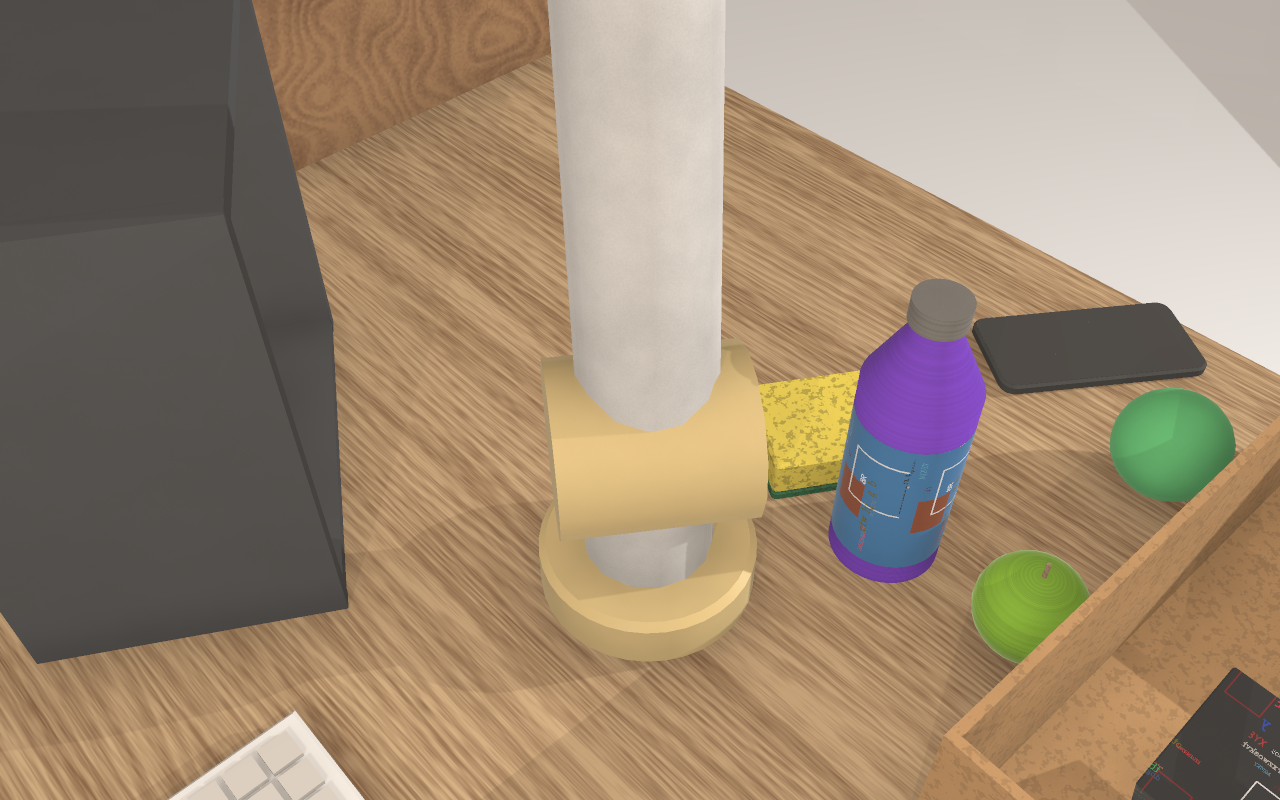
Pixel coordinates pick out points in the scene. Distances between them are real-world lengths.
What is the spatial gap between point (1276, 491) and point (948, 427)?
27.1cm

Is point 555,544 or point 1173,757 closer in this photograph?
point 1173,757

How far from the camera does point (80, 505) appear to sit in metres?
0.528

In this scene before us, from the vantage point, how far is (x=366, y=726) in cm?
57.8

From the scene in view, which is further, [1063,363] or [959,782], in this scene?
[1063,363]

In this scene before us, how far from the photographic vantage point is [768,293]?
2.665 ft

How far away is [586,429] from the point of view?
0.517m

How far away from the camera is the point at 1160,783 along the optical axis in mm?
489

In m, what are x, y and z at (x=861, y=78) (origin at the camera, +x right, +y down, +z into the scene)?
(0.532, -0.772, 2.747)

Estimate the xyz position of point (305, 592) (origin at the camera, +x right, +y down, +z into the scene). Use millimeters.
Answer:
(-178, 103, 609)

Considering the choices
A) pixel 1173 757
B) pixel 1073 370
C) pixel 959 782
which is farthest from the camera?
pixel 1073 370

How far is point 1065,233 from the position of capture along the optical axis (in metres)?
2.329

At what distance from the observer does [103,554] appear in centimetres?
55.4

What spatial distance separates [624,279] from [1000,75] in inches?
100.47

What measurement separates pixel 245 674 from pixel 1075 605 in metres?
0.427

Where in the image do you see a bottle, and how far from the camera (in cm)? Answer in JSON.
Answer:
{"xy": [909, 438], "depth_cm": 55.6}

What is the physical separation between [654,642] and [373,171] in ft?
1.641

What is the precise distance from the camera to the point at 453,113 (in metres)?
0.974
